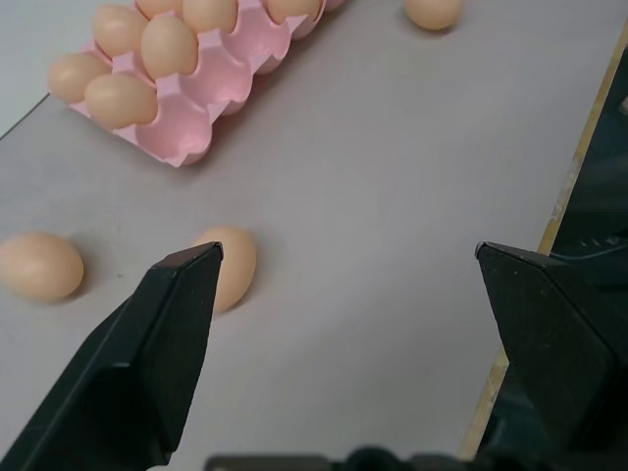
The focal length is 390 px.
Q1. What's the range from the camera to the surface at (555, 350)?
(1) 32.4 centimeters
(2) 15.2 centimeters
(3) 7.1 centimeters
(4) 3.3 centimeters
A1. 3

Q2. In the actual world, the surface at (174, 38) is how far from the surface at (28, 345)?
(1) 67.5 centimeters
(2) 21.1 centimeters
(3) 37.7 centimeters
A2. 2

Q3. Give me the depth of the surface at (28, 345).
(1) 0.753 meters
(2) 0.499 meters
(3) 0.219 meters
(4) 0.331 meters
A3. 3

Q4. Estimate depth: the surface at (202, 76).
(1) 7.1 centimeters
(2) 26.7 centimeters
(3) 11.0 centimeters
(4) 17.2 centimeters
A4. 2

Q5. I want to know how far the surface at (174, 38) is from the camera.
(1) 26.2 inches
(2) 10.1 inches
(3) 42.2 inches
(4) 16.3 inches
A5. 2

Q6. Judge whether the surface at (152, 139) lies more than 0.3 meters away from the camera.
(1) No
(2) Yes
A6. 1

